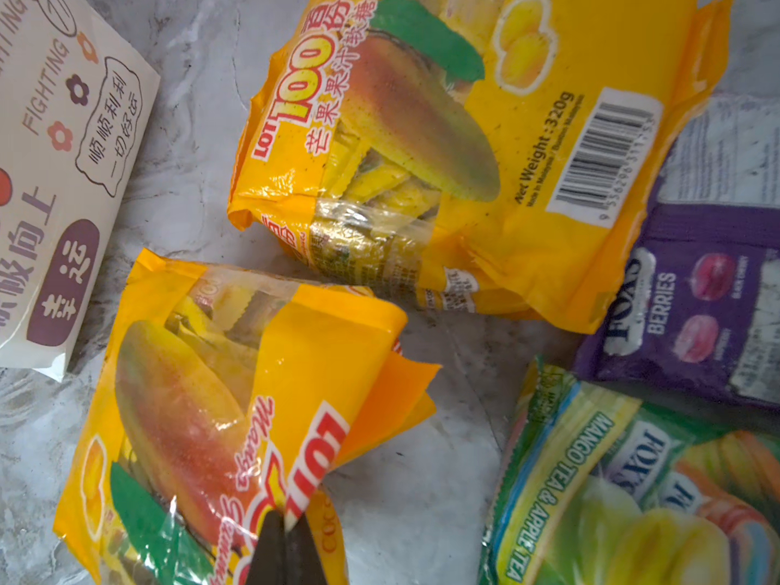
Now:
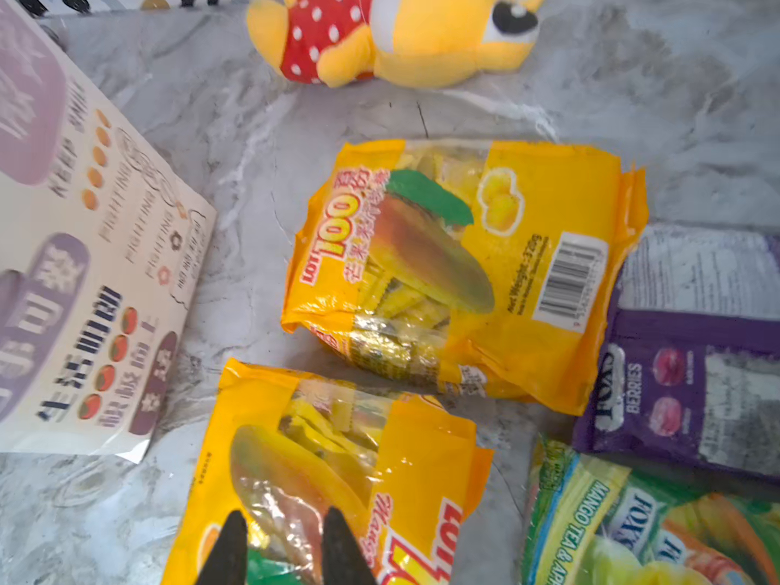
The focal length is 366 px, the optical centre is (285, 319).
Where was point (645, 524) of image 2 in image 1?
[653, 465]
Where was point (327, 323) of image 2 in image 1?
[282, 212]
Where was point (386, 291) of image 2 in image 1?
[359, 168]
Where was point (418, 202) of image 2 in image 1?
[412, 44]
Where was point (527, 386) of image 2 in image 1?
[529, 296]
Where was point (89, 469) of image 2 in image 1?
[17, 387]
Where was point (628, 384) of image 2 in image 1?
[655, 298]
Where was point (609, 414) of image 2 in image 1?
[624, 335]
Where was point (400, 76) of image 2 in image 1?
out of view
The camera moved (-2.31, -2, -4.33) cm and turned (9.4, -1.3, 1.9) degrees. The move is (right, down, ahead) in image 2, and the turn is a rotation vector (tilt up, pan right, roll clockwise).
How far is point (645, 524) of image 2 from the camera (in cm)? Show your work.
Match in image 1: (653, 465)
Lens distortion: small, but non-square pixels can throw off triangulation
Depth by eye ≈ 16.1 cm
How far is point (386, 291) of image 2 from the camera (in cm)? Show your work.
Match in image 1: (359, 168)
Lens distortion: small, but non-square pixels can throw off triangulation
Depth by eye ≈ 20.5 cm
